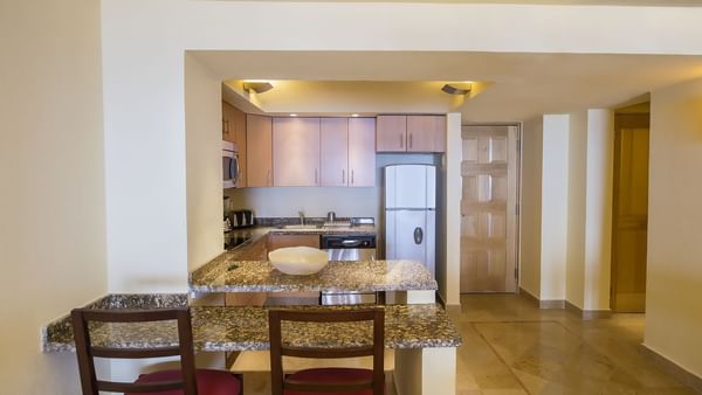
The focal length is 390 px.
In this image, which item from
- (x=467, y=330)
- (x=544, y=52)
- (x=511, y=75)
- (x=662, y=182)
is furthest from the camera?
(x=467, y=330)

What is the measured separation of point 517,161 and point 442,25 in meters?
3.27

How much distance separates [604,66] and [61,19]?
280 centimetres

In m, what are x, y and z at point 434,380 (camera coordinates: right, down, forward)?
(0.37, 0.82, 1.74)

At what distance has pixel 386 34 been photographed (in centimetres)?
203

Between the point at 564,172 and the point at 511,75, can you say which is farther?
the point at 564,172

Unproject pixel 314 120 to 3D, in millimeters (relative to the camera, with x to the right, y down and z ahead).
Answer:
(-421, -876, 4434)

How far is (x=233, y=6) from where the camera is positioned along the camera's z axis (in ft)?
6.65

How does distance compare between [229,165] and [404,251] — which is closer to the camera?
[229,165]

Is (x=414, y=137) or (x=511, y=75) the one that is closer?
(x=511, y=75)

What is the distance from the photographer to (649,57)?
7.00 feet

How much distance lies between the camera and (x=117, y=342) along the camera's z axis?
160 cm

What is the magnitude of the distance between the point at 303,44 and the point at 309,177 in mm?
2492

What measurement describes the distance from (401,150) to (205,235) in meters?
2.53

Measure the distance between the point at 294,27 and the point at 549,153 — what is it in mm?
3363

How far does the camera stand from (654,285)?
119 inches

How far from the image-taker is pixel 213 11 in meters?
2.03

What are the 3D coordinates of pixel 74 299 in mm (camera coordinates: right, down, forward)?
(-1264, 468, 1772)

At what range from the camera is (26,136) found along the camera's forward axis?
148cm

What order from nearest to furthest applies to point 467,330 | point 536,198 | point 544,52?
point 544,52 < point 467,330 < point 536,198

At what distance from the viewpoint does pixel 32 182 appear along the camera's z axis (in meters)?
1.51

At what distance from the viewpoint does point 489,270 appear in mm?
4930

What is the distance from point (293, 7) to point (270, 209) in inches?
124
